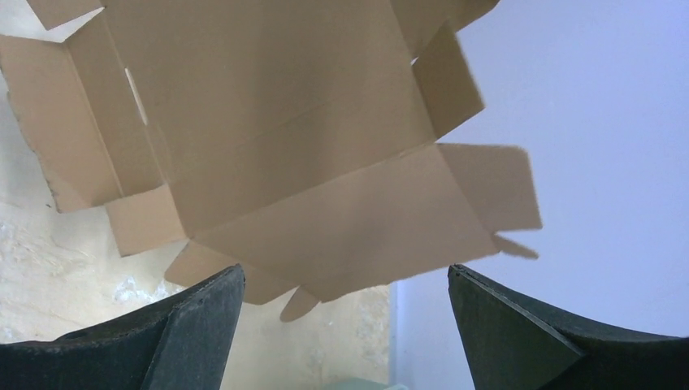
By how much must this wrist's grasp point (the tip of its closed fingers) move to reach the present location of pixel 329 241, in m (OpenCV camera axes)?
(-0.021, 0.018, 0.226)

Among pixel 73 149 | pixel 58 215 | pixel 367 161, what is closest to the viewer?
pixel 367 161

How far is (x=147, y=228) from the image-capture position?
33.4 cm

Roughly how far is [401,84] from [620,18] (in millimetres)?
471

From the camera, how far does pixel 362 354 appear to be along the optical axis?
64.7cm

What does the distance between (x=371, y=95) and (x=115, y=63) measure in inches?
10.60

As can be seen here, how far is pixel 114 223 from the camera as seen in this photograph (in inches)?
12.98

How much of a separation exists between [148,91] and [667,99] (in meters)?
0.621

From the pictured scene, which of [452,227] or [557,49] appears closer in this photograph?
[452,227]

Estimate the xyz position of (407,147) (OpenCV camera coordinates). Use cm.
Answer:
(4.0, -3.8, 25.4)

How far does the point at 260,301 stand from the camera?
1.603 feet

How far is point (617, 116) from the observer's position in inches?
19.35

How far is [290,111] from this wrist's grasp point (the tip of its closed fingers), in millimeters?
173

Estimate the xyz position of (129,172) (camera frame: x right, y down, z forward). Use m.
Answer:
(-0.225, -0.028, 0.355)

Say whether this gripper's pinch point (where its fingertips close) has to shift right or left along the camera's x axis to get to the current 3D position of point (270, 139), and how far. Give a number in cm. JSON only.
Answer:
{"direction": "left", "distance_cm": 6.5}

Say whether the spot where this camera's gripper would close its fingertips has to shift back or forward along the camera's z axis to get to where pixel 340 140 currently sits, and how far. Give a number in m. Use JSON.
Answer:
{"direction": "forward", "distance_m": 0.123}

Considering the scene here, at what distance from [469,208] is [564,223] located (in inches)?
11.09

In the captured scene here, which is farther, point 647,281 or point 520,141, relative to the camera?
point 520,141

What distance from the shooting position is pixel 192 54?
12.23 inches

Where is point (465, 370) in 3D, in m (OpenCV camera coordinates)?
(0.198, 0.295, 0.605)

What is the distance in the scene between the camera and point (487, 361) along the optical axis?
10.8 centimetres

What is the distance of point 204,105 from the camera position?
1.030 feet

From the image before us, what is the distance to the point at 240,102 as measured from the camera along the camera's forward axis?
30.0cm

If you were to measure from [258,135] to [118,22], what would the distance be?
7.59 inches

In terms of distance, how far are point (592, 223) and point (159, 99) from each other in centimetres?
56.4

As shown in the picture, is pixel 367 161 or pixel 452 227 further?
pixel 452 227

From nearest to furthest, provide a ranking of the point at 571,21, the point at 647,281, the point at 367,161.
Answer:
the point at 367,161, the point at 647,281, the point at 571,21
